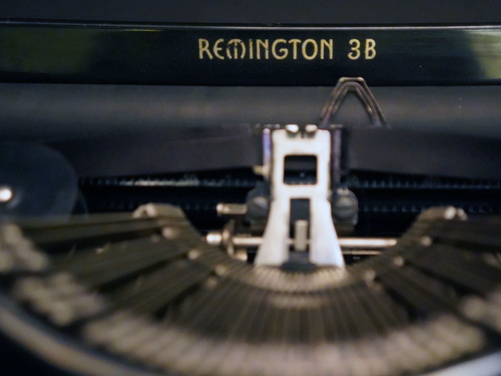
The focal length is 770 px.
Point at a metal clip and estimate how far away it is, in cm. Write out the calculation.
Location: (360, 94)
Endpoints: (328, 99), (378, 103)
Size in pixels = √((378 - 328)² + (103 - 99)²) = 50 px
True size ≈ 1.6 cm
Distance = focal length × true size / size in pixels = 770 × 1.6 / 50 = 24.6 cm
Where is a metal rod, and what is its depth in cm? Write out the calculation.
Location: (342, 241)
Endpoints: (205, 238), (396, 242)
Size in pixels = √((396 - 205)² + (242 - 238)²) = 191 px
True size ≈ 5.4 cm
Distance = focal length × true size / size in pixels = 770 × 5.4 / 191 = 21.8 cm
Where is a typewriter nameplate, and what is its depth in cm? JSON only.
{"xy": [284, 52], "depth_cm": 26.9}
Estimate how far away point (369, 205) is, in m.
0.236
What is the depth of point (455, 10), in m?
0.312
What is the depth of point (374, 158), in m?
0.222
